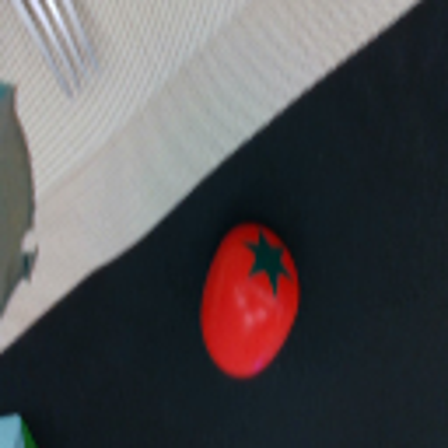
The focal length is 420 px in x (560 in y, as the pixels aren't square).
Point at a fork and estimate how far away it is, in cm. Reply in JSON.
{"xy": [57, 29], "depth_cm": 17.0}
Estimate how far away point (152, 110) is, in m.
0.19
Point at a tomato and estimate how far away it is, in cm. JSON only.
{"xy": [250, 299], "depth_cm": 20.3}
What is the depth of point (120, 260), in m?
0.23
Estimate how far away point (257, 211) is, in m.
0.21
